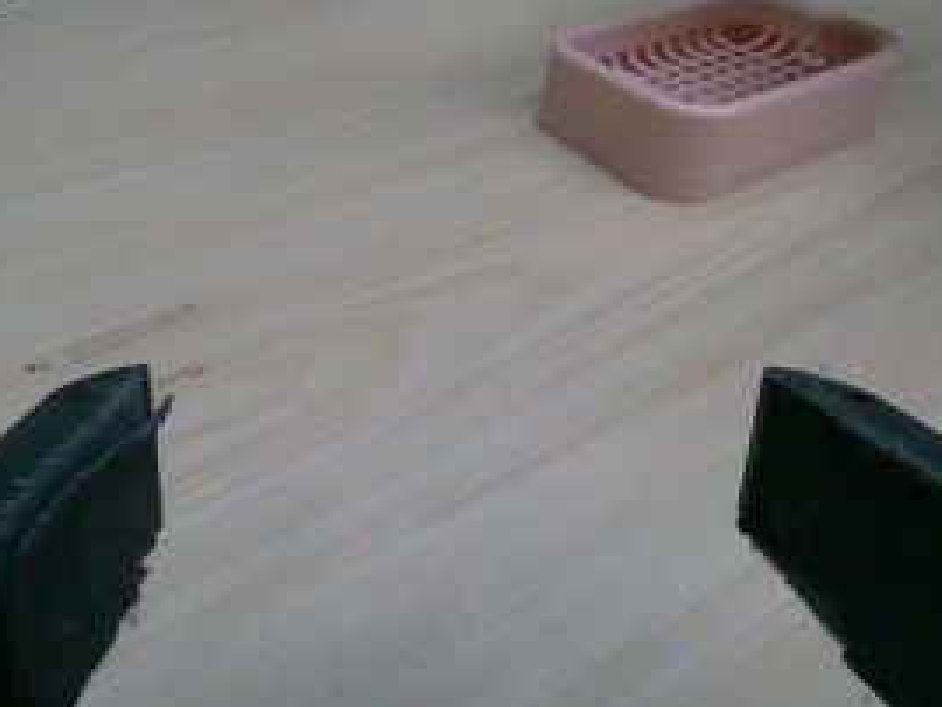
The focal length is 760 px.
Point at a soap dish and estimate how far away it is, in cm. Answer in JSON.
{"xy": [712, 124], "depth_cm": 25.2}
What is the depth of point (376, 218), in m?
0.27
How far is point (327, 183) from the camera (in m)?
0.28
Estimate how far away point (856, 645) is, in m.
0.08
